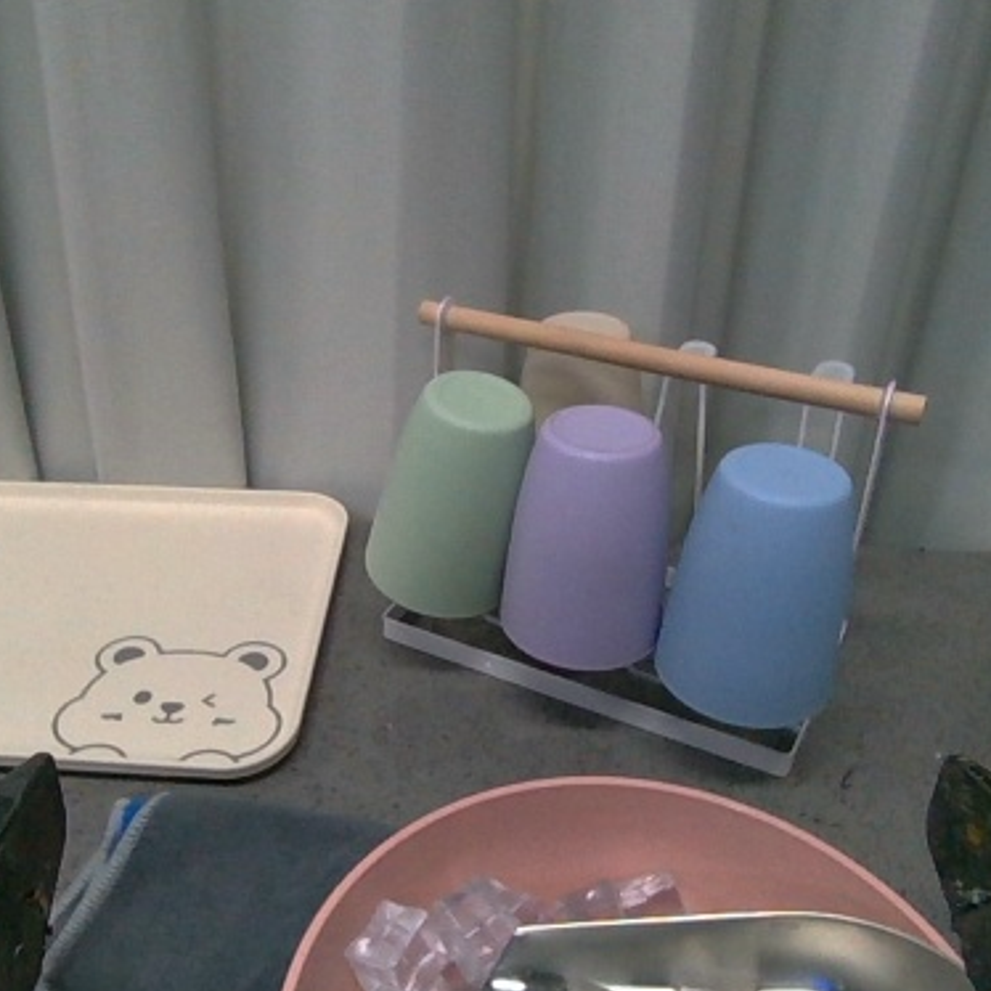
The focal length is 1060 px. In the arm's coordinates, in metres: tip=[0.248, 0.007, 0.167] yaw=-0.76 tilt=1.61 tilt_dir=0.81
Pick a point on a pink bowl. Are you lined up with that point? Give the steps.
Pink bowl: at (414, 881)
Going straight down, the gripper lands: below the picture
Offset right in the picture ≈ -0.004 m
Offset up in the picture ≈ 0.174 m
Picture right, in the arm's axes = (cos(yaw), sin(yaw)) = (cos(-0.76), sin(-0.76)) = (0.725, -0.689)
Picture up, in the arm's axes = (-sin(yaw), cos(yaw)) = (0.689, 0.725)
Move = offset right × picture right + offset up × picture up = -0.004 × (0.725, -0.689) + 0.174 × (0.689, 0.725) = (0.117, 0.129) m
Goal = tip + move = (0.248, 0.007) + (0.117, 0.129) = (0.365, 0.136) m
Distance to move = √(0.117² + 0.129²) = 0.174 m
Lined up (within 0.02 m)? 0.174 ≥ 0.02, so no
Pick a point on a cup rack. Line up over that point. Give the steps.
Cup rack: at (732, 374)
Going straight down, the gripper lands: below the picture
Offset right in the picture ≈ 0.152 m
Offset up in the picture ≈ 0.400 m
Picture right, in the arm's axes = (cos(yaw), sin(yaw)) = (cos(-0.76), sin(-0.76)) = (0.725, -0.689)
Picture up, in the arm's axes = (-sin(yaw), cos(yaw)) = (0.689, 0.725)
Move = offset right × picture right + offset up × picture up = 0.152 × (0.725, -0.689) + 0.400 × (0.689, 0.725) = (0.386, 0.185) m
Goal = tip + move = (0.248, 0.007) + (0.386, 0.185) = (0.634, 0.192) m
Distance to move = √(0.386² + 0.185²) = 0.428 m
Lined up already (within 0.02 m)? 0.428 ≥ 0.02, so no
